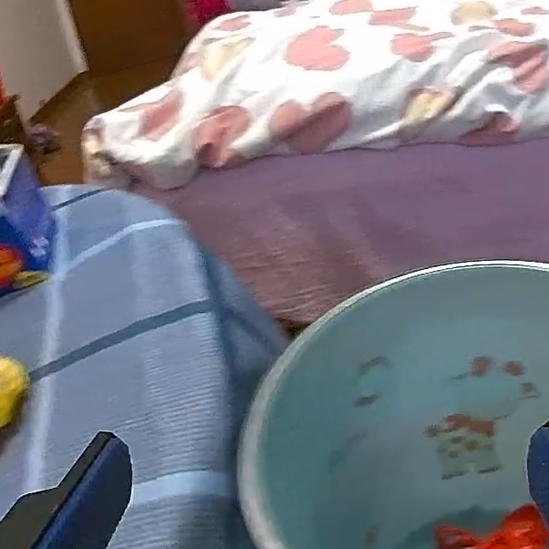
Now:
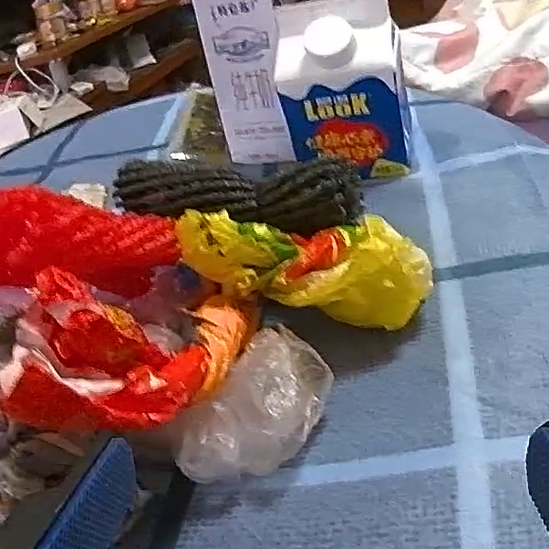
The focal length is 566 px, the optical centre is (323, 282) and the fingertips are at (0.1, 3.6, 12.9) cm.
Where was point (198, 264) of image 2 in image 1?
out of view
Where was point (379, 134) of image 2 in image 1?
[14, 251]
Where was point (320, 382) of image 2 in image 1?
out of view
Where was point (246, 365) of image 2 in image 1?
out of view
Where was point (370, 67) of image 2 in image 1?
out of view
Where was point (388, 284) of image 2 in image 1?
out of view
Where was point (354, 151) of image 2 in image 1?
out of view
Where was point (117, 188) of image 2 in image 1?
out of view
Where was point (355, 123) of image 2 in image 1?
out of view
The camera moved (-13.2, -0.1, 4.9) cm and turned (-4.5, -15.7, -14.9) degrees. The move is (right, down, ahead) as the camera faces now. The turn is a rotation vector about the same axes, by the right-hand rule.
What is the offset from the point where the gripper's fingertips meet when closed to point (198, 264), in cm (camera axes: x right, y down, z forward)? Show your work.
In image 1: out of view, so can't triangulate
Depth by eye ≈ 21.4 cm
Right of the camera = (x - centre x) · depth / focal length = (198 - 323) · 21.4 / 566 = -4.7 cm
Down from the camera = (y - centre y) · depth / focal length = (264 - 282) · 21.4 / 566 = -0.7 cm
From the fingertips = (right, down, depth) - fingertips = (-4.7, -0.7, 21.4) - (0.1, 3.6, 12.9) = (-4.8, -4.3, 8.5) cm
Between the fingers? no
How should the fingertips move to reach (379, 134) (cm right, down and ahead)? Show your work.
In image 1: (14, 251)
Lens distortion: too large to triangulate
Depth by eye ≈ 33.4 cm
Right of the camera ≈ 3.4 cm
Down from the camera ≈ -9.0 cm
From the fingertips = (right, down, depth) - fingertips = (3.4, -9.0, 33.4) - (0.1, 3.6, 12.9) = (3.3, -12.6, 20.5) cm
Between the fingers? no
